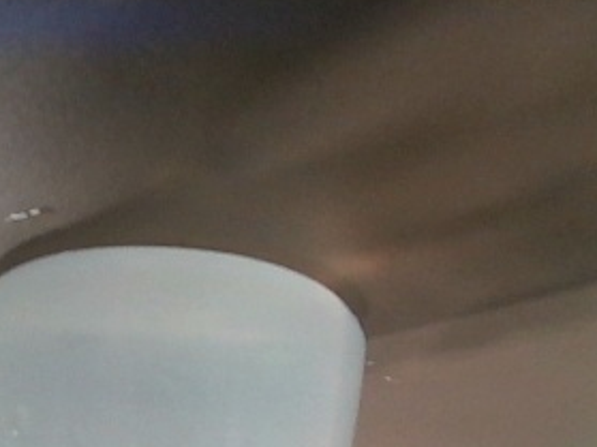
Estimate, in the real 3D scene, the distance from point column 103, row 415 to point column 195, row 225. I need it in centimeters. Leave out the unit.
3
Of point column 41, row 101 and point column 103, row 415, which sits deeper in the scene?
point column 103, row 415
Point column 195, row 225 is how far from the camera in centimeters? Leave out the unit.
12
Say the depth of point column 426, row 189. I need it in centimeters. Leave out the unit.
11
What's the distance from my viewpoint to point column 285, row 371 in centimeters? Leave out the unit.
13
Looking at this photo, what's the depth of point column 133, row 133 in centimeters? Leave out the unit.
9
Is point column 157, row 159 less than 20 cm from the camera? Yes or no?
yes
What's the length of the vector from point column 157, row 159 to point column 426, row 189 in centimeters? Leave out the unit.
3
